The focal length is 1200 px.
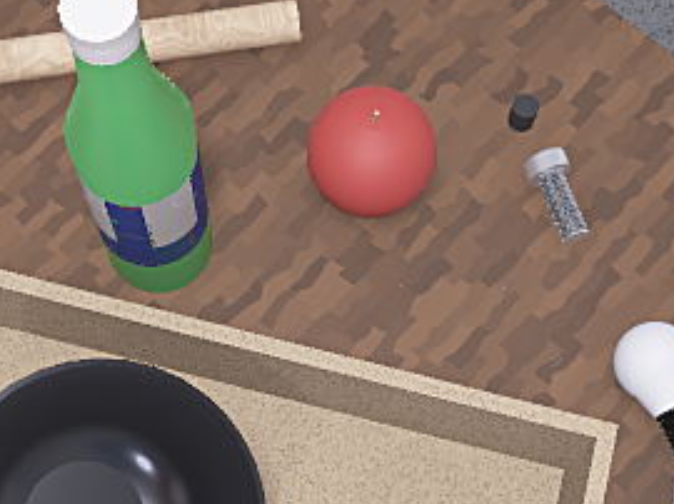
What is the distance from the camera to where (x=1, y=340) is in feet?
2.16

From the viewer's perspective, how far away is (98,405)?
567mm

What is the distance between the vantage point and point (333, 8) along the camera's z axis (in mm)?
751

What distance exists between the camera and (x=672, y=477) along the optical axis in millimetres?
644

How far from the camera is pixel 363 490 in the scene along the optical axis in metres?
0.63
